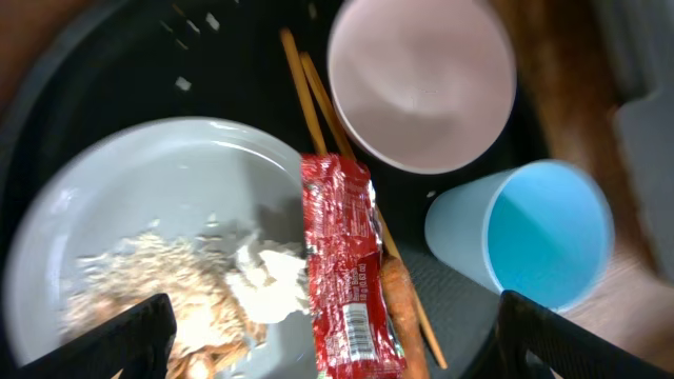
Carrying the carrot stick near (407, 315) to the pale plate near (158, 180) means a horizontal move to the left in the frame.
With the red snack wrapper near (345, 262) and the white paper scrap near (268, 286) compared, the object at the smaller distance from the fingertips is the red snack wrapper.
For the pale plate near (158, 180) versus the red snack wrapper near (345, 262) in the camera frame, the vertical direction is up.
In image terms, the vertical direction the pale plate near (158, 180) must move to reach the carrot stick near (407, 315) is down.
